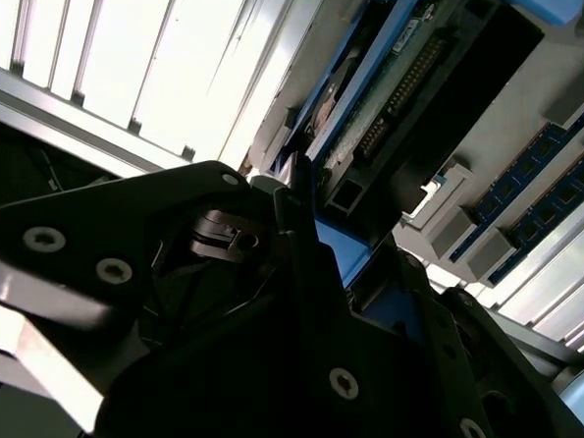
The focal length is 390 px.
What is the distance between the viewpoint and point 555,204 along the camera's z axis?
0.826ft

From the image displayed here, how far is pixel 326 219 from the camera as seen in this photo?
0.136 m

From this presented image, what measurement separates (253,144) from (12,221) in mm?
207

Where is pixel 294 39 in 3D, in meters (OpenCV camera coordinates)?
(0.002, -0.109, 0.237)

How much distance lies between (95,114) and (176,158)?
60 mm

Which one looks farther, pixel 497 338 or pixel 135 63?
pixel 135 63

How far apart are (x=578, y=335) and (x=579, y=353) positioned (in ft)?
0.075

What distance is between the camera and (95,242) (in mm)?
72

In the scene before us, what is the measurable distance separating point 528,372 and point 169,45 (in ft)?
0.814

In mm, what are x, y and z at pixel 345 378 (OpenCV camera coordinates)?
(9, 28, 66)

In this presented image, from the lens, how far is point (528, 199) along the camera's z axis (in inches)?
10.49

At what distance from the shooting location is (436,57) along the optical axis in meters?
0.114

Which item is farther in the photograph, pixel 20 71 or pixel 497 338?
pixel 20 71

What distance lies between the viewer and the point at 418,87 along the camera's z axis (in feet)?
0.389

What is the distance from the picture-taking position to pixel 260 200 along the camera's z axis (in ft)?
0.387

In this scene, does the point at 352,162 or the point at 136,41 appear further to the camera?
the point at 136,41

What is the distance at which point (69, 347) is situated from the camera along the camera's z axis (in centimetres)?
6.4
